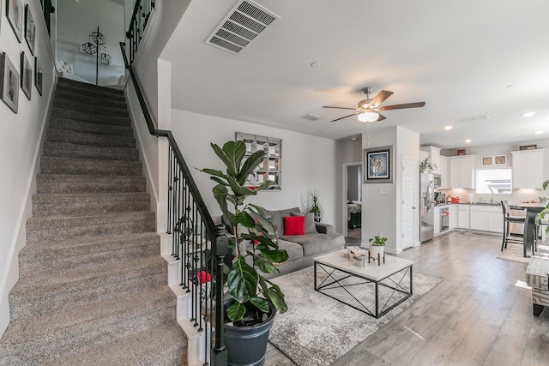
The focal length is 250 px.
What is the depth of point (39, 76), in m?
2.52
